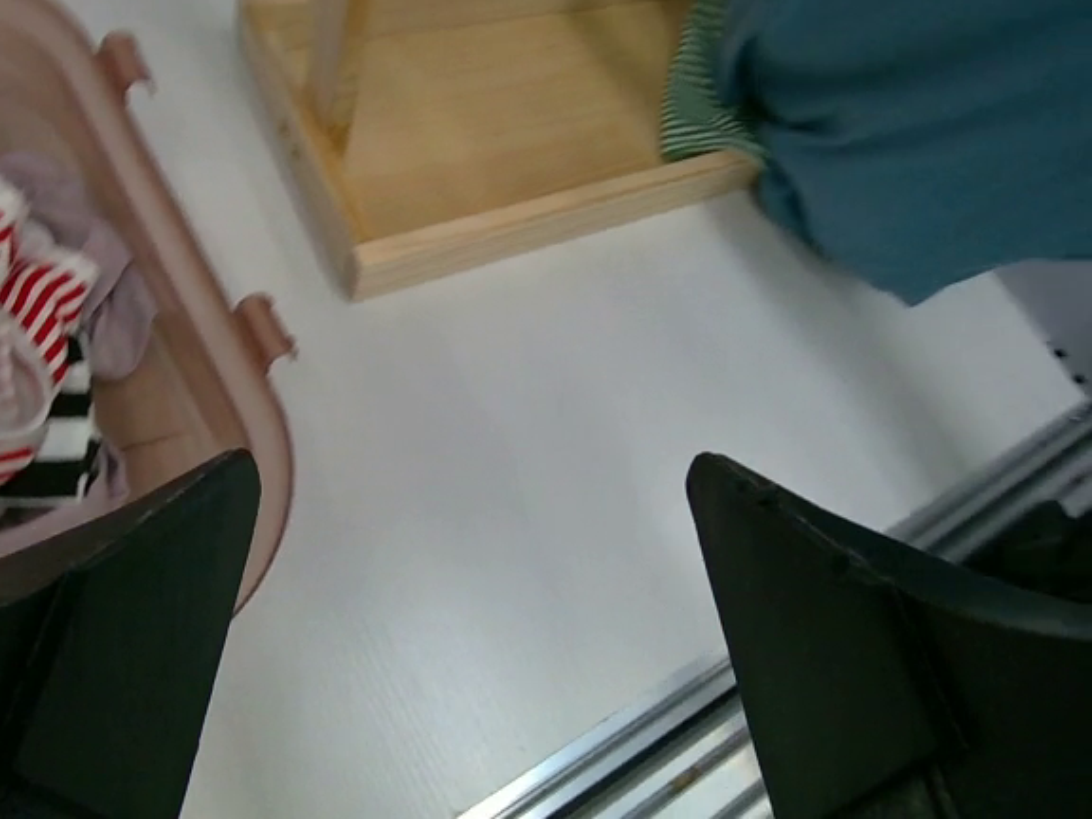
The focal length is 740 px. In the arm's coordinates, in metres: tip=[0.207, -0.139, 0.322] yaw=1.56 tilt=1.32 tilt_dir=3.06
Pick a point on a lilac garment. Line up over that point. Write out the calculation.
Lilac garment: at (120, 308)
Going straight down, the gripper lands at: (326, 627)
Offset right in the picture ≈ -0.137 m
Offset up in the picture ≈ 0.163 m
Picture right, in the arm's axes = (cos(yaw), sin(yaw)) = (cos(1.56), sin(1.56)) = (0.011, 1.000)
Picture up, in the arm's axes = (-sin(yaw), cos(yaw)) = (-1.000, 0.011)
Move = offset right · picture right + offset up · picture up = -0.137 · (0.011, 1.000) + 0.163 · (-1.000, 0.011) = (-0.165, -0.135) m
New position = tip + move = (0.207, -0.139) + (-0.165, -0.135) = (0.042, -0.274) m
Distance to move = √((-0.165)² + (-0.135)²) = 0.213 m
Already lined up (within 0.02 m)? 0.213 ≥ 0.02, so no
